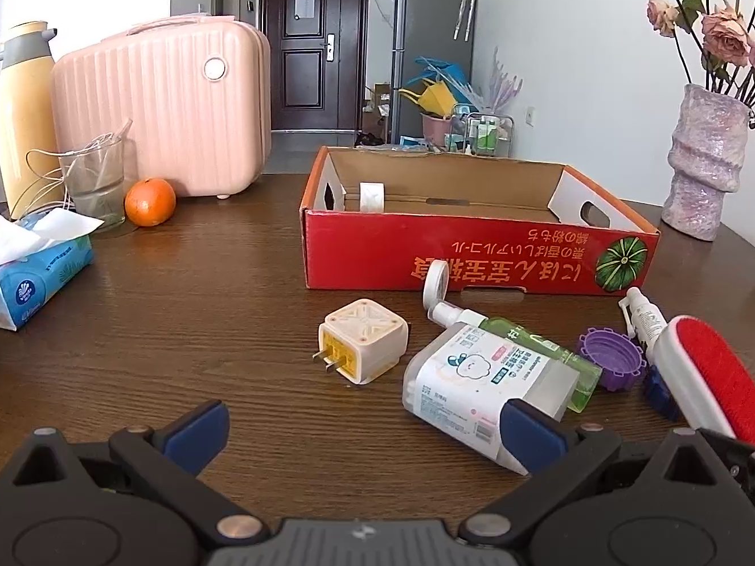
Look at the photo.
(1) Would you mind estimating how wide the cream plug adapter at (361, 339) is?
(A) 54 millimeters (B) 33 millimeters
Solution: A
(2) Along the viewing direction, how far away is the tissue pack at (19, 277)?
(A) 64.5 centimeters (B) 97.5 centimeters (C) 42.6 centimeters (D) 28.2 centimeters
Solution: D
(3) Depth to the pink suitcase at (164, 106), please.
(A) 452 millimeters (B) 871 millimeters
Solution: A
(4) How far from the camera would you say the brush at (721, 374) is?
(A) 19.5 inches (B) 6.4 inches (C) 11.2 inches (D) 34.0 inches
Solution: B
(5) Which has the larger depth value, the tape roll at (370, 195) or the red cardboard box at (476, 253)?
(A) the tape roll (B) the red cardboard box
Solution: A
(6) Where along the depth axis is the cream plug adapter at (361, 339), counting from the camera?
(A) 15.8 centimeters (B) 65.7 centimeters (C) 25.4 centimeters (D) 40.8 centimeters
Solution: C
